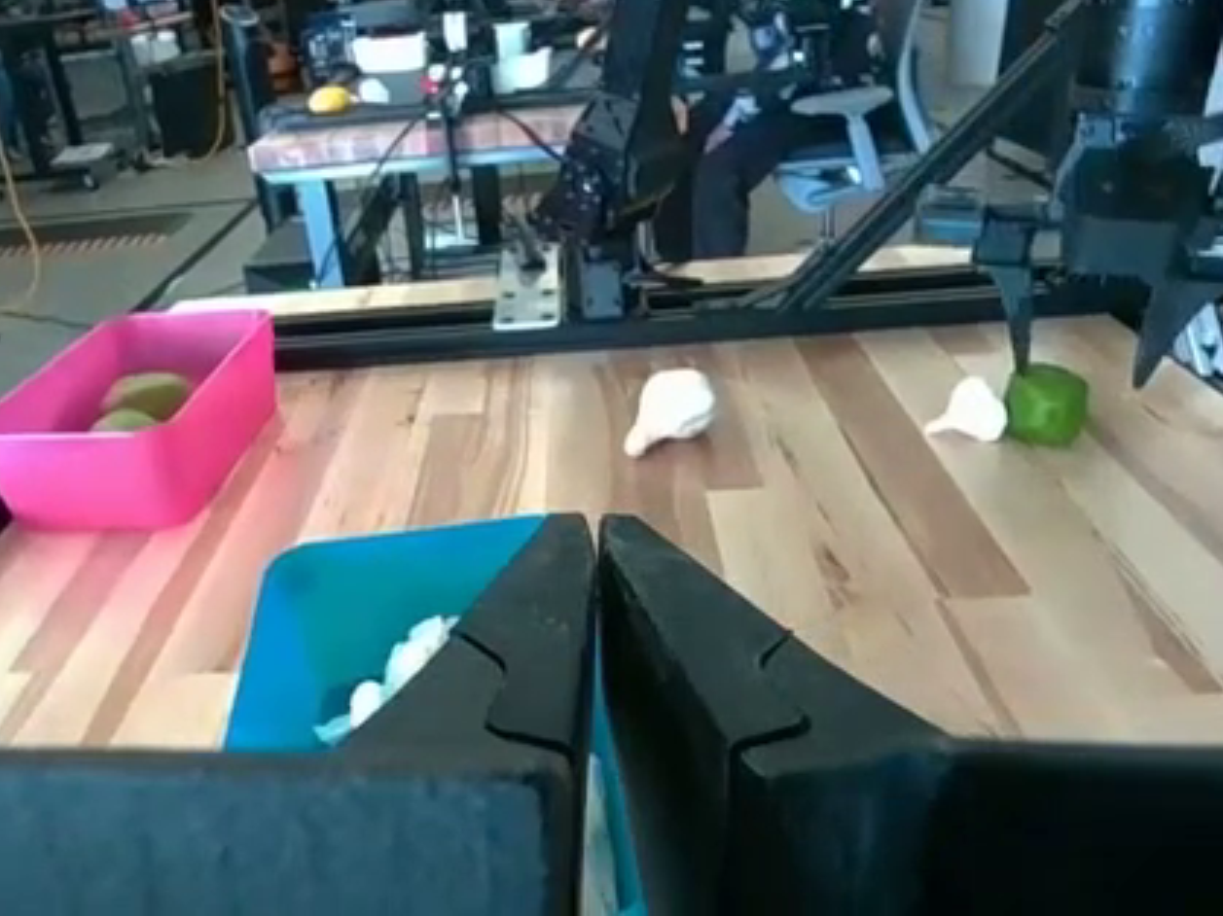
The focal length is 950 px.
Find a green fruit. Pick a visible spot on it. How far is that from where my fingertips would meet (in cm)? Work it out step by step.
Where the fingertips would meet: at (601, 563), depth: about 11.0 cm
Green fruit: at (1049, 395), depth: about 50.9 cm
Forward = object depth - fingertip depth = 50.9 - 11.0 = 39.9 cm
Right of the fingertips: about 28.0 cm
Down from the fingertips: about -2.1 cm
Total distance = sqrt(forward^2 + right^2 + down^2) = sqrt(39.9^2 + 28.0^2 + (-2.1)^2) = 48.8 cm
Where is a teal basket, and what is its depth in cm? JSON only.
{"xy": [348, 590], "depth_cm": 39.4}
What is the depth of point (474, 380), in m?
0.678
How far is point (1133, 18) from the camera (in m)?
0.413
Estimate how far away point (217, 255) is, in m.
4.052
